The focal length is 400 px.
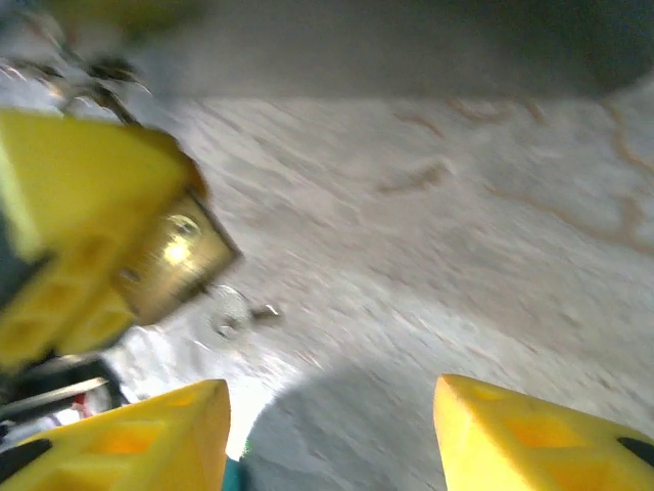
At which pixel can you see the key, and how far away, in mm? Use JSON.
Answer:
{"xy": [233, 312], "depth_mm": 194}

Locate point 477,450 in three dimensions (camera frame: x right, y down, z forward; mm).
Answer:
(27, 37, 71)

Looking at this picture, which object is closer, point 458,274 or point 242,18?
point 458,274

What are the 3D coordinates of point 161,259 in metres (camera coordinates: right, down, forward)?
(-0.040, 0.003, 0.095)

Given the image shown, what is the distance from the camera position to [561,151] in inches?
3.47

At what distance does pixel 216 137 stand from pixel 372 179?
0.096 metres

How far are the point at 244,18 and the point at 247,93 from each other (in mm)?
30

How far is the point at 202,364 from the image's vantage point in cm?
22.4

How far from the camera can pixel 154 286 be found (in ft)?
0.312

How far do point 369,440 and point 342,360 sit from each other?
2.9cm

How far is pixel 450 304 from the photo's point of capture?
112 mm

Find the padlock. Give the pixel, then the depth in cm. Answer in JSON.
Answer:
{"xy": [176, 256], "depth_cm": 9.5}

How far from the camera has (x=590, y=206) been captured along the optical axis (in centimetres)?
8.5

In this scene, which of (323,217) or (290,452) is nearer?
(323,217)

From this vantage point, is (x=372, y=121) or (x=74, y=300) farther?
(x=372, y=121)

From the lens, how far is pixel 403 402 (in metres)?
0.127

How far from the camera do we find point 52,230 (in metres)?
0.077

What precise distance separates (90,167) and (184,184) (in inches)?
0.80

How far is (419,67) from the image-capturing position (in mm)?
110
